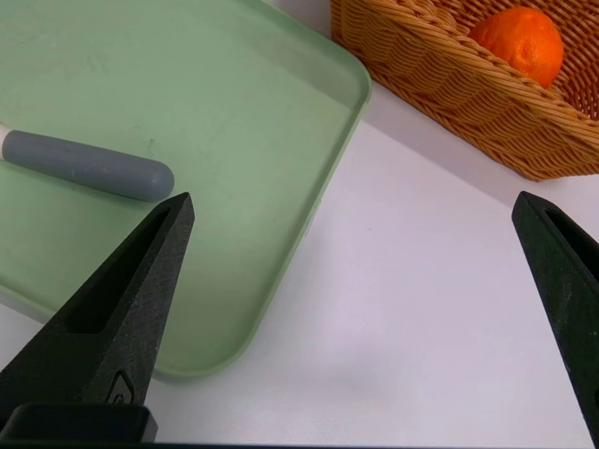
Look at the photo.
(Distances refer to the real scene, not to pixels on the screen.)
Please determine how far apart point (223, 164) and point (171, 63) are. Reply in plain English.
Between point (223, 164) and point (171, 63), the distance is 8.4 centimetres.

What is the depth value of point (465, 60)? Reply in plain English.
Judging by eye, point (465, 60) is 26.0 centimetres from the camera.

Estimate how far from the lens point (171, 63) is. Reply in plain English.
The estimated depth of point (171, 63) from the camera is 29.1 centimetres.

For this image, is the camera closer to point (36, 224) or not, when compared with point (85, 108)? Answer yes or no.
yes

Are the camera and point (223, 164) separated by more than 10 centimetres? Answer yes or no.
yes

